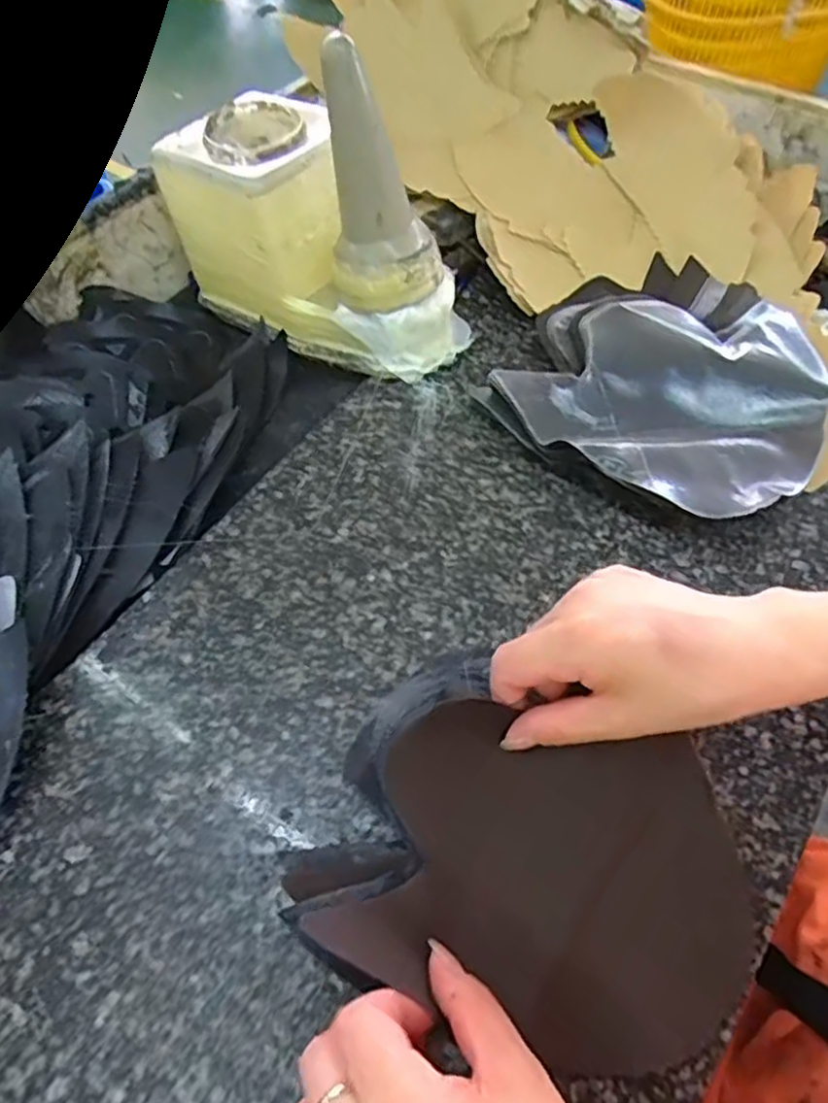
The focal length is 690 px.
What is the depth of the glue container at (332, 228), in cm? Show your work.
Edges: (325, 36), (461, 354)
Physical size ≈ 22.7 cm
Size in pixels = √((461 − 325)² + (354 − 36)²) = 346 px
Depth = focal length × physical size / size in pixels = 690 × 22.7 / 346 = 45.3 cm
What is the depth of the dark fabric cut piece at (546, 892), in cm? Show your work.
Edges: (346, 776), (751, 964)
Physical size ≈ 19.4 cm
Size in pixels = √((751 − 346)² + (964 − 776)²) = 447 px
Depth = focal length × physical size / size in pixels = 690 × 19.4 / 447 = 29.9 cm
